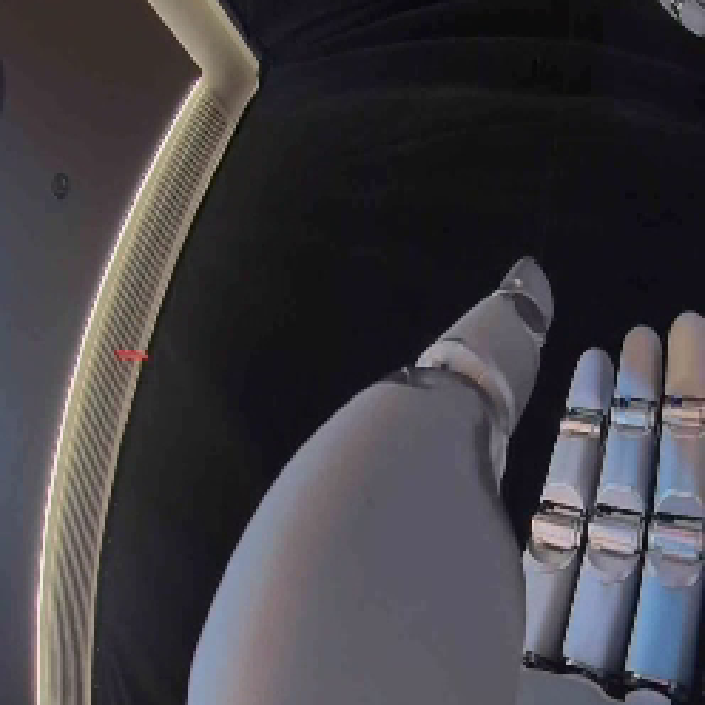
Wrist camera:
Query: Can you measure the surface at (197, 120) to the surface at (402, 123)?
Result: Roughly 1.040 m
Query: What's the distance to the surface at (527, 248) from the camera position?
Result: Roughly 0.602 m
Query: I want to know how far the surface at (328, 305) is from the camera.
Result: Roughly 0.842 m
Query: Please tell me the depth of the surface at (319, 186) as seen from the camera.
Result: Roughly 1.033 m
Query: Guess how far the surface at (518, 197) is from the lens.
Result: Roughly 0.648 m
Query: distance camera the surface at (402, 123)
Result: Roughly 0.929 m
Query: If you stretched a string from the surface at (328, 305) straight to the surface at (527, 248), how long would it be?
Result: Roughly 0.419 m
